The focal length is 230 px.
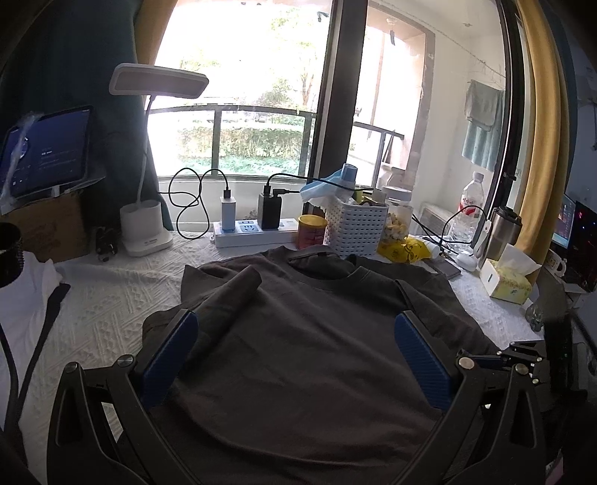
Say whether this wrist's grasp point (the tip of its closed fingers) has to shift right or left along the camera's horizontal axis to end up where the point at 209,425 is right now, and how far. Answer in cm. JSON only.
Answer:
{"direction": "left", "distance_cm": 7.4}

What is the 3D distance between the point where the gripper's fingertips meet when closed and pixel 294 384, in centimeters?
12.5

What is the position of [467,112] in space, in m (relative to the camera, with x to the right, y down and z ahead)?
(1.290, -1.013, 1.139)

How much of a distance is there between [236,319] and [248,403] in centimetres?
10.7

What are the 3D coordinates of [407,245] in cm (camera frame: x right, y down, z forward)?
(22.6, -0.3, 42.8)

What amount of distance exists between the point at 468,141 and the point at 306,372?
2.081 metres

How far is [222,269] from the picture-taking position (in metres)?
0.345

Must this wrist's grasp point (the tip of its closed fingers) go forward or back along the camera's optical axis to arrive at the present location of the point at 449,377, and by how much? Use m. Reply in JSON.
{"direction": "back", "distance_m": 0.074}

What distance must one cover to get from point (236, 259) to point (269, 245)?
0.091 metres

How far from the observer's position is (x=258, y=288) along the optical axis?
31.8cm

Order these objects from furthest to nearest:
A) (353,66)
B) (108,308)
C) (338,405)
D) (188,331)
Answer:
(353,66) → (108,308) → (338,405) → (188,331)

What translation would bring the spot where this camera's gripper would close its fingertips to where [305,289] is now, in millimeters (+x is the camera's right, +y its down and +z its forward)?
(14, 29, 210)

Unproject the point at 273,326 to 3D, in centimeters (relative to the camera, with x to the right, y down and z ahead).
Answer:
(-2.8, 9.5, 26.3)

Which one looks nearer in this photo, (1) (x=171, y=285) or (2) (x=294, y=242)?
(1) (x=171, y=285)

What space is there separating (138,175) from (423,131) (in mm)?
2294

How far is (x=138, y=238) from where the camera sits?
1.205ft

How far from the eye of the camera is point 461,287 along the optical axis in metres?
0.375

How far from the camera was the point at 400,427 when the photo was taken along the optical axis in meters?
0.154

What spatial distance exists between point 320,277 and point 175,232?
12.61 inches

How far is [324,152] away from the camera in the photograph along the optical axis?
487mm

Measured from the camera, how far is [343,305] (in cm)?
31.8

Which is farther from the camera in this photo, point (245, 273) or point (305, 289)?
point (305, 289)

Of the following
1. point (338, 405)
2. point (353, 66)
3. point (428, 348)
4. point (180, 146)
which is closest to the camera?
point (428, 348)

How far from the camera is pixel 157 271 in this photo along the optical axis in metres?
0.321

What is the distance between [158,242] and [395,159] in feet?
7.556

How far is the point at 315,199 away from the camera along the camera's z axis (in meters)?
0.446
